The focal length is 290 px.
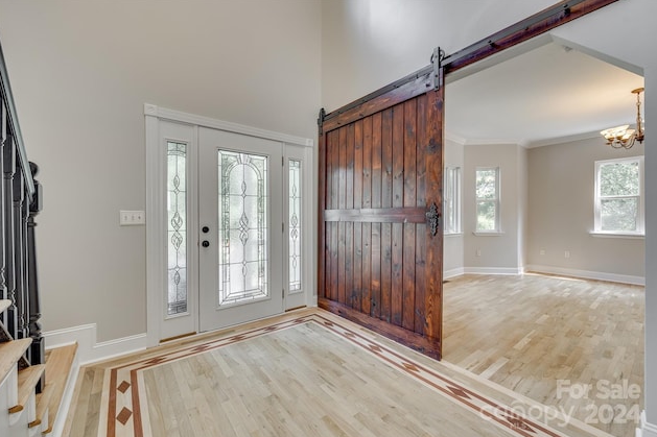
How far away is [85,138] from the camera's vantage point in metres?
2.23

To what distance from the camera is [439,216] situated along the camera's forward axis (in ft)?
7.49

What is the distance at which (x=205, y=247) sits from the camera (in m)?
2.79

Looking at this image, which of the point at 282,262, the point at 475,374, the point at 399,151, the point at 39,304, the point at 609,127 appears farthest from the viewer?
the point at 609,127

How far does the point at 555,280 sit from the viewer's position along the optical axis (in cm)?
526

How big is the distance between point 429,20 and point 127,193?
9.50 ft

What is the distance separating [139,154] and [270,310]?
2.00m

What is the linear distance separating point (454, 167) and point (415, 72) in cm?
364

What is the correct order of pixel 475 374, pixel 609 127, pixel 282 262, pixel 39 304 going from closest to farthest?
1. pixel 39 304
2. pixel 475 374
3. pixel 282 262
4. pixel 609 127

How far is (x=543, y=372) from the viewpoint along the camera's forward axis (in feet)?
6.99

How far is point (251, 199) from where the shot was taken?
3.10m

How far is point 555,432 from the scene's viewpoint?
5.09 feet

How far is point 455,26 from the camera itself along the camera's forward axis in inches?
87.2

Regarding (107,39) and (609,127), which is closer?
(107,39)

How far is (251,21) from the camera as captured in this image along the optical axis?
307 cm

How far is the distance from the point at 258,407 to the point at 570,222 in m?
6.49

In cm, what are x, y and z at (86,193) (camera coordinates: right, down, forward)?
(-187, -19, 224)

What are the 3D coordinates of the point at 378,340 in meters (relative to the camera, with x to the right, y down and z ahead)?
(0.47, 1.14, 2.68)

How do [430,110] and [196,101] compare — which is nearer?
[430,110]

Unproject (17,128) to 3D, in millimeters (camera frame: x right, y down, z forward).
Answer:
(-1411, -408, 1316)

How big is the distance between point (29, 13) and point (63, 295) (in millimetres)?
2041

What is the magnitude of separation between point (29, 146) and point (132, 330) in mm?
1567

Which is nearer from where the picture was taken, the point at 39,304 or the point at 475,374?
the point at 39,304
